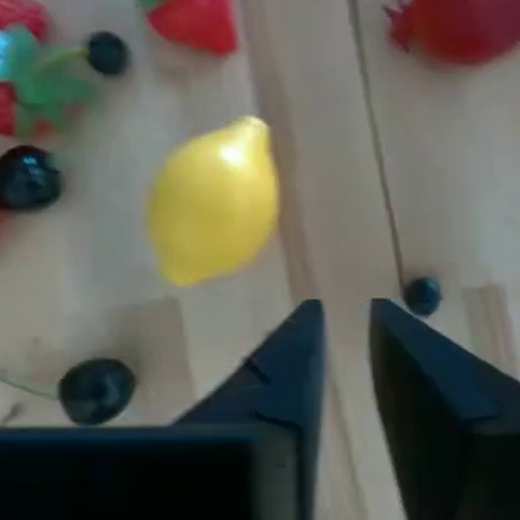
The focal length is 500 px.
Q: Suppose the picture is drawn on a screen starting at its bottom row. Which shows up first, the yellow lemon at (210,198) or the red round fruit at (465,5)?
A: the yellow lemon
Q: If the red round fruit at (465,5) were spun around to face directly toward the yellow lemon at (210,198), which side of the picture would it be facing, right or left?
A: left
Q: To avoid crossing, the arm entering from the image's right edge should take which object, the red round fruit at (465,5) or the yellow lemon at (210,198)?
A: the red round fruit
